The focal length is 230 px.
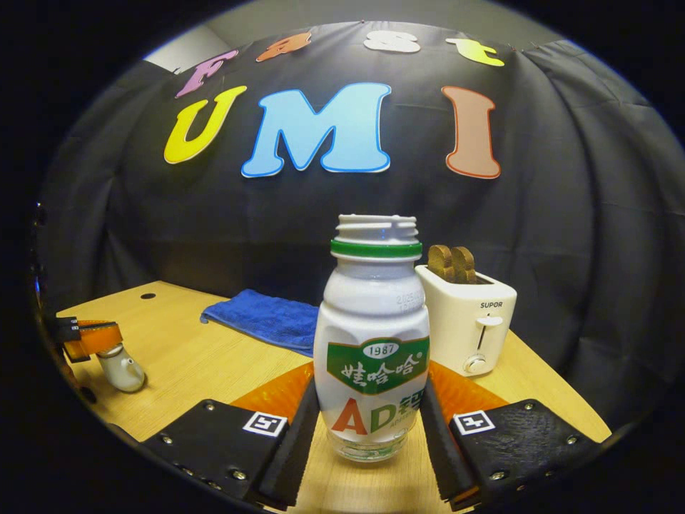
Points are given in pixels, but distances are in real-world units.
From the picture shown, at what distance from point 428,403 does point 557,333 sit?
2.160 feet

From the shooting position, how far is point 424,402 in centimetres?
8.8

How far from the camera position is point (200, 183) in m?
0.538

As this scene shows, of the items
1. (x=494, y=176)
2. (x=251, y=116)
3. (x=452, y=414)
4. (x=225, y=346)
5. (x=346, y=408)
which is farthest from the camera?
(x=251, y=116)

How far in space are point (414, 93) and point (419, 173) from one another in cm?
25.9

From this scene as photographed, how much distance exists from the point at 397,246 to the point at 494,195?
50.7cm

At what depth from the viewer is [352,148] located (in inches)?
17.84

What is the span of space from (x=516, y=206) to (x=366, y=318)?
1.826ft

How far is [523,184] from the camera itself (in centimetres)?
40.7

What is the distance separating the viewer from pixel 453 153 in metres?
0.429

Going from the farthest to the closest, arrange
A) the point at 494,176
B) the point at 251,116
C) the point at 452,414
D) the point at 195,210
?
the point at 195,210 > the point at 251,116 > the point at 494,176 > the point at 452,414

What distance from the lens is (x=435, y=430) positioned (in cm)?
6.0

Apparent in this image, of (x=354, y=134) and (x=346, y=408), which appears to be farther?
(x=354, y=134)

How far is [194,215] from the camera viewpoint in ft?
1.838

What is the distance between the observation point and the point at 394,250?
0.263 feet

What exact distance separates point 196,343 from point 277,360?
174 millimetres

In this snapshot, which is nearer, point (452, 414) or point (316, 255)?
point (452, 414)

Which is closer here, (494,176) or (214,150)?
(494,176)

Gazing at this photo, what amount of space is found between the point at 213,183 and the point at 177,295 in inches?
15.65

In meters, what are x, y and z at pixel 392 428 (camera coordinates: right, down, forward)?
(0.023, 0.106, 0.089)

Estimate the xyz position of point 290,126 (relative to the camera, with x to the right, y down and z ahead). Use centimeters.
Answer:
(-13.8, -35.9, 46.6)

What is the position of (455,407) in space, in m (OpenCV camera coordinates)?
(0.045, 0.072, 0.067)

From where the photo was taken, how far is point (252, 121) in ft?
1.578
